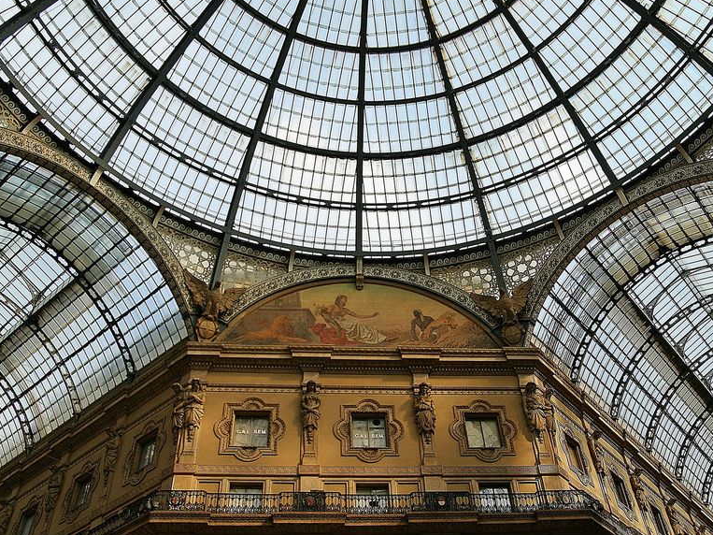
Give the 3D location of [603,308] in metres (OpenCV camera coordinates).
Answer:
(14.30, 2.36, 39.65)

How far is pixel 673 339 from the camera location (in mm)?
43574

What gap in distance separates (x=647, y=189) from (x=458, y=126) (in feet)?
33.4

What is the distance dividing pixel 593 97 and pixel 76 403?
32.9 metres

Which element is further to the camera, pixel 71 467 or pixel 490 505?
pixel 71 467

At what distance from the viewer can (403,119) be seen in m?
37.5

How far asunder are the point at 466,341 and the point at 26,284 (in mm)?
24468

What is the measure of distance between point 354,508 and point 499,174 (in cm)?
1958

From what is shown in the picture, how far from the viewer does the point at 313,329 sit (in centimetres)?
3399

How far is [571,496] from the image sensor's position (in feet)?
89.5

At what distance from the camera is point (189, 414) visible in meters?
29.6

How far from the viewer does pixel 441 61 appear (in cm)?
3612

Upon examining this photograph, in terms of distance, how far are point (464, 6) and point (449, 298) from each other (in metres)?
14.7

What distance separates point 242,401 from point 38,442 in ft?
56.4

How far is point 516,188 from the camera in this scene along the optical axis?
37.2m

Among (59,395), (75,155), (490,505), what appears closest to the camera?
(490,505)

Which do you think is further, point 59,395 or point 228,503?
point 59,395

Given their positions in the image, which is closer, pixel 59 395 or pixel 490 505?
pixel 490 505

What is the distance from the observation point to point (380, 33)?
36.0m

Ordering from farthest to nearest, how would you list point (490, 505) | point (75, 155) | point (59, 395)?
point (59, 395) > point (75, 155) > point (490, 505)

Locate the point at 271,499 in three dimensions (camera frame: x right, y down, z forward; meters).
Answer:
(-3.30, 9.05, 26.95)

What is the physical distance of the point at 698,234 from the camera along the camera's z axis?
36.2 m

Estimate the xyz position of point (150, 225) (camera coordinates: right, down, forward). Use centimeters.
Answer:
(-1018, -206, 3455)
